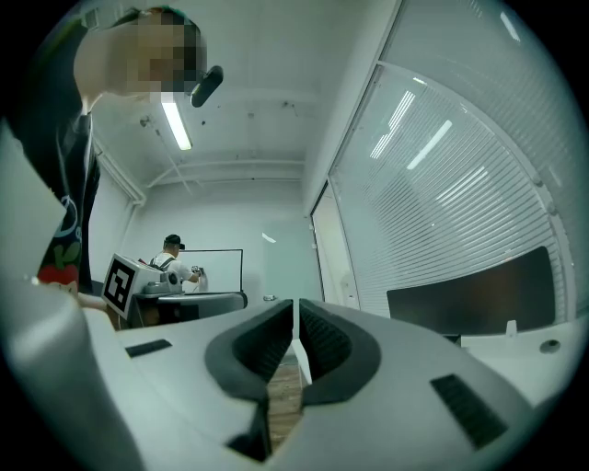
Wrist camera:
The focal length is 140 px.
Give the depth of point (284, 219) relative to the camera. [m] -> 2.43
Identify whichever of point (321, 129) and point (185, 195) lies farther from the camera. -> point (185, 195)
Does point (298, 174) sit beyond the 1.2 m mark from the camera? (yes/no) -> yes
what is distance between point (284, 219) and point (241, 241)
[m] -> 0.83
quick q: point (225, 277) under 4 m from the cam? (yes/no) -> yes
Point (317, 232) — depth? [m] -> 2.22
What's the range from the camera to point (241, 241)? [m] -> 2.23
